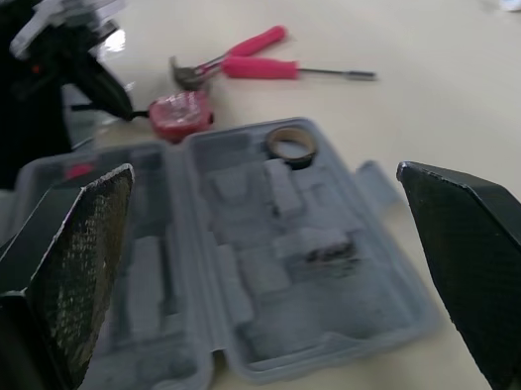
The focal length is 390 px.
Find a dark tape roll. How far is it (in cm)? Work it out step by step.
Position in the image: (284, 135)
Opposite edges: (269, 133), (313, 157)
Size in the image = √((313 − 269)² + (157 − 133)²) = 50 px
Real size ≈ 4.4 cm
Distance = focal length × real size / size in the image = 390 × 4.4 / 50 = 34.3 cm
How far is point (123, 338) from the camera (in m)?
0.210
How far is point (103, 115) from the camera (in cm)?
39.4
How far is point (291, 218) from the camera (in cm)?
27.9
